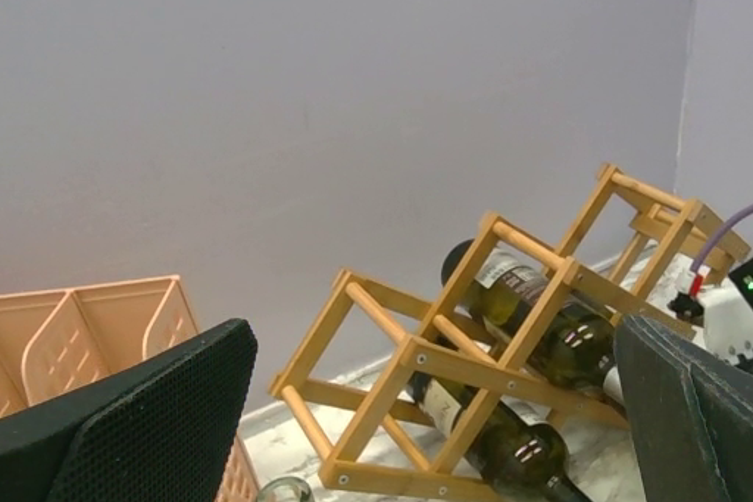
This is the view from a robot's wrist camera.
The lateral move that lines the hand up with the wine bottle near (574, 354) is 10.1 centimetres right.
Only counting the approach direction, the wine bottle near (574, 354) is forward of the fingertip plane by 19.8 centimetres.
